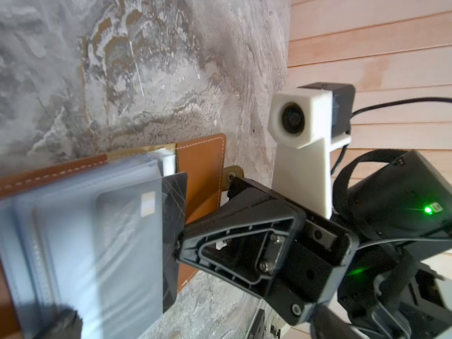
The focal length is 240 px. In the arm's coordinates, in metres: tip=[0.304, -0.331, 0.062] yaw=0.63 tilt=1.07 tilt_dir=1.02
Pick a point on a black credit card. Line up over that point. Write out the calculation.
Black credit card: at (174, 218)
Spot straight below the gripper: (118, 292)
Error right in the image ≈ 0.036 m
Error up in the image ≈ 0.027 m
Image right, in the arm's axes = (cos(yaw), sin(yaw)) = (cos(0.63), sin(0.63)) = (0.808, 0.589)
Image up, in the arm's axes = (-sin(yaw), cos(yaw)) = (-0.589, 0.808)
Move = error right × image right + error up × image up = 0.036 × (0.808, 0.589) + 0.027 × (-0.589, 0.808) = (0.013, 0.043) m
Goal = tip + move = (0.304, -0.331) + (0.013, 0.043) = (0.317, -0.288) m
Length of the move = √(0.013² + 0.043²) = 0.045 m
Already lined up (within 0.02 m)? 0.045 ≥ 0.02, so no
